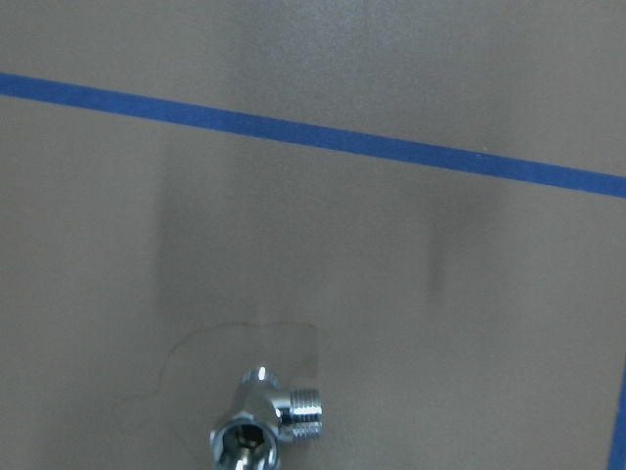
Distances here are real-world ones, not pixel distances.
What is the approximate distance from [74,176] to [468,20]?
20.2 cm

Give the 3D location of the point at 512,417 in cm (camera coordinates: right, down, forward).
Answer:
(10.0, 9.1, 22.6)

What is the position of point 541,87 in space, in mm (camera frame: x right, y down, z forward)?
(112, -72, 221)

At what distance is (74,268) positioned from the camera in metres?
0.214

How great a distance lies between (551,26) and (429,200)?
10.4 centimetres

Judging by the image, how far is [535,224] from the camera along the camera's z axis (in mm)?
224

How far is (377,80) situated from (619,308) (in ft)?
0.546

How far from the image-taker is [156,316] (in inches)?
8.51

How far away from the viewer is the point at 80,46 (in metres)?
0.211

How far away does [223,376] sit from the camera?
21.8 cm

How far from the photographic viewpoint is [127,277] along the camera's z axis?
215 millimetres

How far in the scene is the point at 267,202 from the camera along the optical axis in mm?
217

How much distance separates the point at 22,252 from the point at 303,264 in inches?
5.20

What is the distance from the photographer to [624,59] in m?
0.223

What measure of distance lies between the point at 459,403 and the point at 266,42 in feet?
0.653

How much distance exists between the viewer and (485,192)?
0.222 meters

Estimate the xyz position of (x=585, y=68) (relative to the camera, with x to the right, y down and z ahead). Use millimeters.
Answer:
(135, -82, 222)

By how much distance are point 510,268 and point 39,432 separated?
9.47 inches
